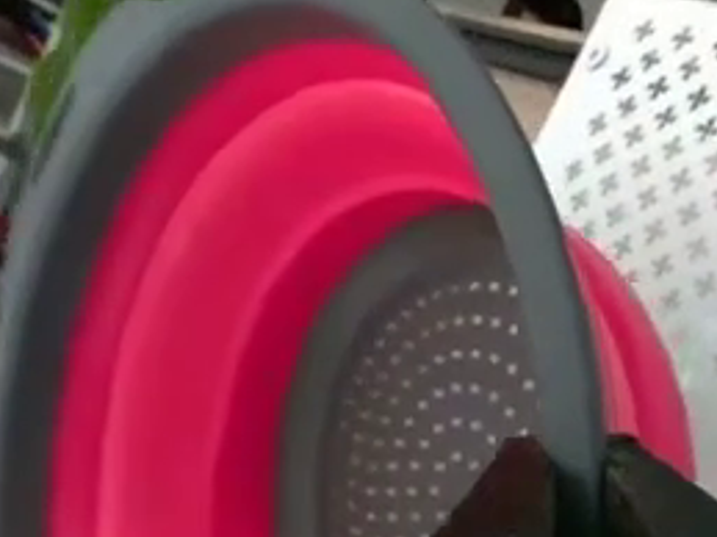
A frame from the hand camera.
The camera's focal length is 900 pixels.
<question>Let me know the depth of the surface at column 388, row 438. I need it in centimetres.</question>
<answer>~19.7cm</answer>
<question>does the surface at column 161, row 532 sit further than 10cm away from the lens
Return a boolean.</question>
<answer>True</answer>
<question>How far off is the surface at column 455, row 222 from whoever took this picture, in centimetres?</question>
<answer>~17.6cm</answer>
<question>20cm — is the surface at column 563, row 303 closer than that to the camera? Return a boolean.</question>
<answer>True</answer>
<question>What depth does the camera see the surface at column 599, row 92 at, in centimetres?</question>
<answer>~28.0cm</answer>
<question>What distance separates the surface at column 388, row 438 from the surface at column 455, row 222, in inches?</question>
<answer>~2.1in</answer>
